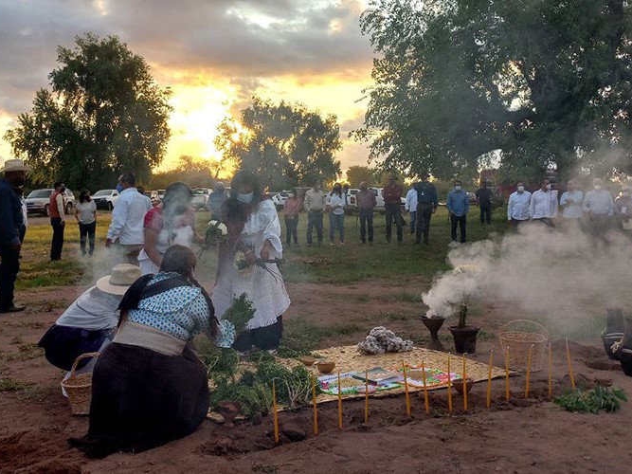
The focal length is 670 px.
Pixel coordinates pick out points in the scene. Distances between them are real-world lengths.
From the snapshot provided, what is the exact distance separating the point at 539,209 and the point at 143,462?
15.0 m

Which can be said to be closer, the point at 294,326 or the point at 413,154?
the point at 294,326

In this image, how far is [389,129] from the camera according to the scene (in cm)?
2017

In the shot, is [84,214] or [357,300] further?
[84,214]

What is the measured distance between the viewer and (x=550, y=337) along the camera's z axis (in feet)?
26.7

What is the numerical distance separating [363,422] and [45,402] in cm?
275

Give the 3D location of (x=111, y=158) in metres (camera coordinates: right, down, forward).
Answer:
(-14.86, -5.67, 48.00)

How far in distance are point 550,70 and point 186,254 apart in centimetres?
1509

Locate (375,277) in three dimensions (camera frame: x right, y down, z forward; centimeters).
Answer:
(120, 81, 1354)

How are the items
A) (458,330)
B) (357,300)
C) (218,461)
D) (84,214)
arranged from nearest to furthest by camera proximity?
1. (218,461)
2. (458,330)
3. (357,300)
4. (84,214)

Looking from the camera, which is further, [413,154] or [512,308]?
[413,154]

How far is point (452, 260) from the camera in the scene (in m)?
12.6

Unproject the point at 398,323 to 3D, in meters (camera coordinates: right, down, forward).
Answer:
(1.10, 1.16, 9.01)

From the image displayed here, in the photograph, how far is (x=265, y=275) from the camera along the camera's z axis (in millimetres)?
7023

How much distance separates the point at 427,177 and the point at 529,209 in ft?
9.52

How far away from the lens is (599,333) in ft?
27.2

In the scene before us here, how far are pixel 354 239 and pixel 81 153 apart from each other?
105 ft

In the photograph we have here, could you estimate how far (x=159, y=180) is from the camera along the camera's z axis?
69.9m

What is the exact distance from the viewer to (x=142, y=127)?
48.8 m

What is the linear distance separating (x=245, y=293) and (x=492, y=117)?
14.0 m

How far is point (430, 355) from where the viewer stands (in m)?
6.99

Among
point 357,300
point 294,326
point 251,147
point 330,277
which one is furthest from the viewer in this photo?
point 251,147

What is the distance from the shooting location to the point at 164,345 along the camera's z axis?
15.4 ft
